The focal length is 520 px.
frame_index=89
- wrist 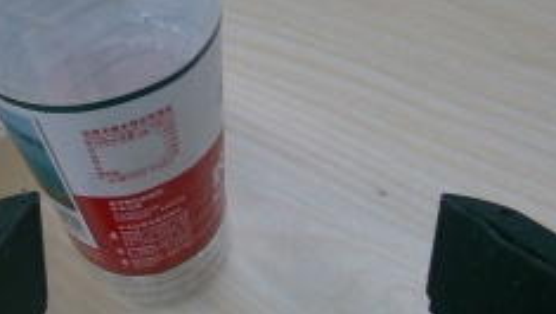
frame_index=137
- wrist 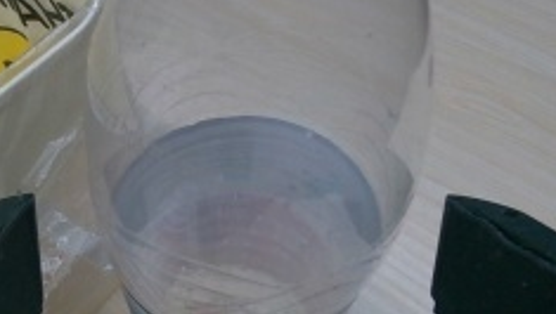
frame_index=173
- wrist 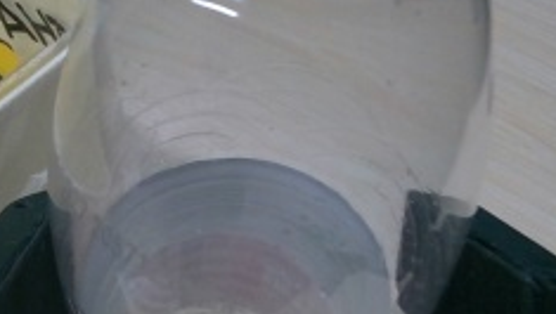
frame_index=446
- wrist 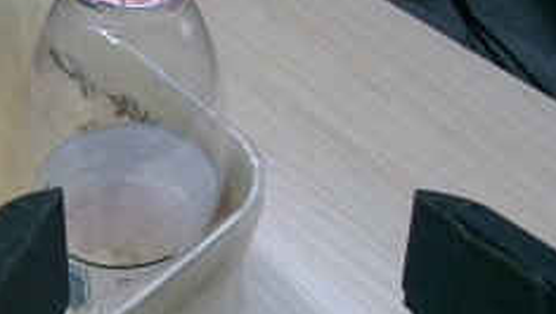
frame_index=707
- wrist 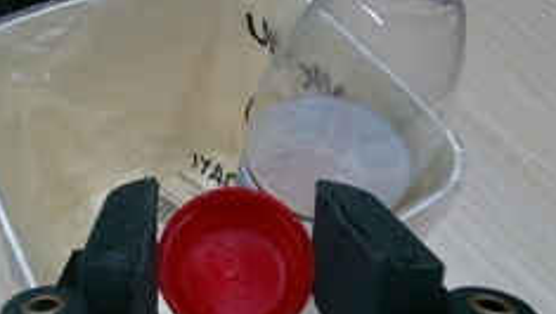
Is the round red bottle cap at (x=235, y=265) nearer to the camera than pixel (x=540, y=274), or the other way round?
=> round red bottle cap at (x=235, y=265)
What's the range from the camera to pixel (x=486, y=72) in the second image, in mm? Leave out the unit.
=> 345
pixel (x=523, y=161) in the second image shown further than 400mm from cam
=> No
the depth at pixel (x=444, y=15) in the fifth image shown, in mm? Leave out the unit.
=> 143
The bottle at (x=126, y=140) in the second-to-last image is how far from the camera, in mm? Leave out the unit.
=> 130
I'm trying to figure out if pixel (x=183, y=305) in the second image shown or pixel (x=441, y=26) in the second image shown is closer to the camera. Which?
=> pixel (x=183, y=305) in the second image shown
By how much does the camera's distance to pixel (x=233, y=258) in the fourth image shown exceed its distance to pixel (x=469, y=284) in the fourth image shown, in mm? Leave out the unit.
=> 82
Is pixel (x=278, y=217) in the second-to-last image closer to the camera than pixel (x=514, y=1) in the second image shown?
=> Yes
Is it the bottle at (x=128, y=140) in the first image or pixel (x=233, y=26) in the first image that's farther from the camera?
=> pixel (x=233, y=26) in the first image
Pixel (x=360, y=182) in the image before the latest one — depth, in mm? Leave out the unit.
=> 370
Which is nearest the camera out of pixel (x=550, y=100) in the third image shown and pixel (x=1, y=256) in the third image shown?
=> pixel (x=1, y=256) in the third image shown
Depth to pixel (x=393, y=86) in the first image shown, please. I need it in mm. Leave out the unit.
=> 283
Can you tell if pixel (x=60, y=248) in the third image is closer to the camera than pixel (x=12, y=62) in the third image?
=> Yes
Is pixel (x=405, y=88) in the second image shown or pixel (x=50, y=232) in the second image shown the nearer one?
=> pixel (x=50, y=232) in the second image shown
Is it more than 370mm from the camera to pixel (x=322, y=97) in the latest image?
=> No
